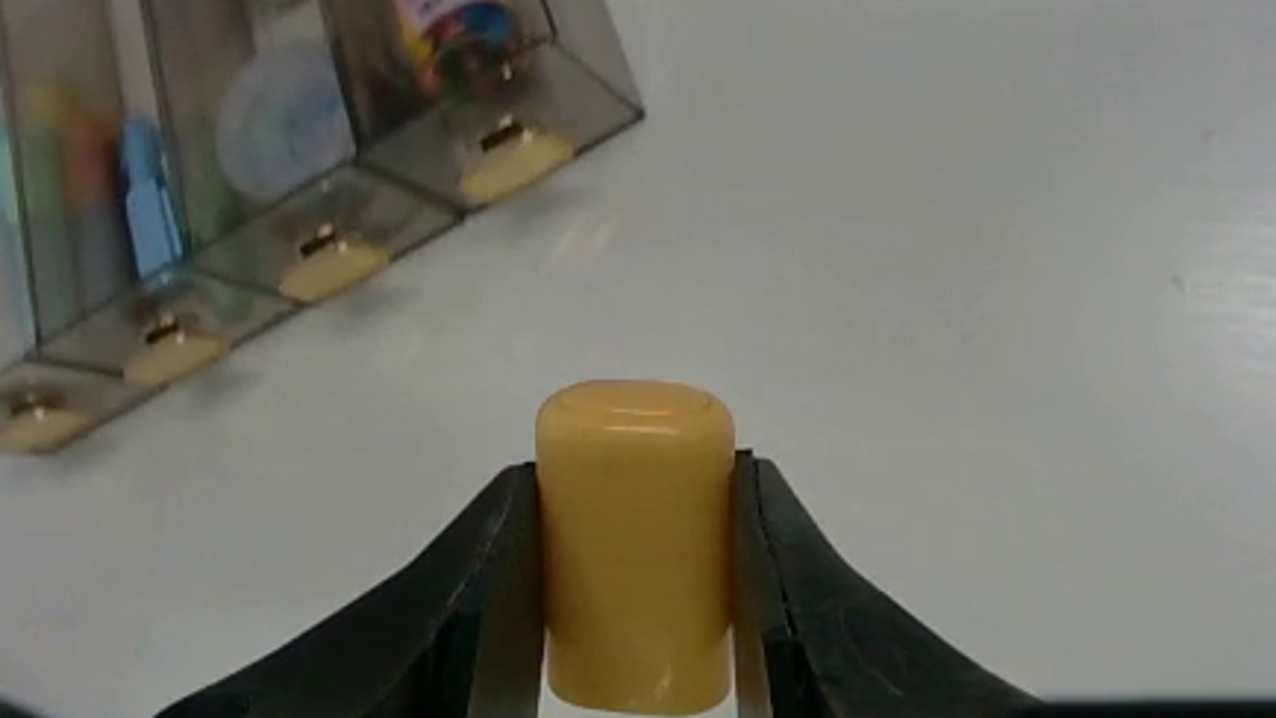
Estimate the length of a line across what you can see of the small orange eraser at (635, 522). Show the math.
Actual size ~ 4.2 cm
Edges: (635, 384), (635, 710)
Apparent size = 710 - 384 = 326 px
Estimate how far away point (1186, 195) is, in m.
0.322
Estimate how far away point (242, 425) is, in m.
0.459
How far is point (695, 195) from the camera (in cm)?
39.1
